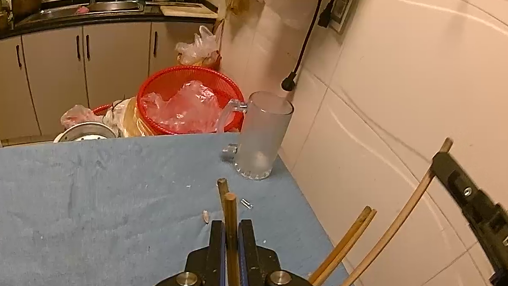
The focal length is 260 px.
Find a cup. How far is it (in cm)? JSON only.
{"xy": [268, 113], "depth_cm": 40.7}
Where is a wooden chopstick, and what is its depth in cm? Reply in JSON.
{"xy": [447, 144], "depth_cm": 14.2}
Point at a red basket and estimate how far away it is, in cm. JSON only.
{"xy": [167, 81], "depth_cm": 83.3}
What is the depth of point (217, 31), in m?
1.187
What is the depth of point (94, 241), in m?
0.332
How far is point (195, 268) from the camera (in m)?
0.086
